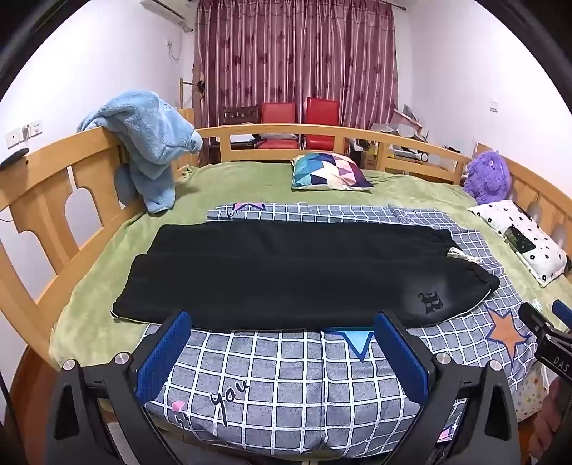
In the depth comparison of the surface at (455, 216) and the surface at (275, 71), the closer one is the surface at (455, 216).
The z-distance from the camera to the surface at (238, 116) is 2120 millimeters.
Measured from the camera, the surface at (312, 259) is 498 millimeters away.
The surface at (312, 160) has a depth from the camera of 988 millimeters.
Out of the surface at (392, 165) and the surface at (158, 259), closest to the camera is the surface at (158, 259).
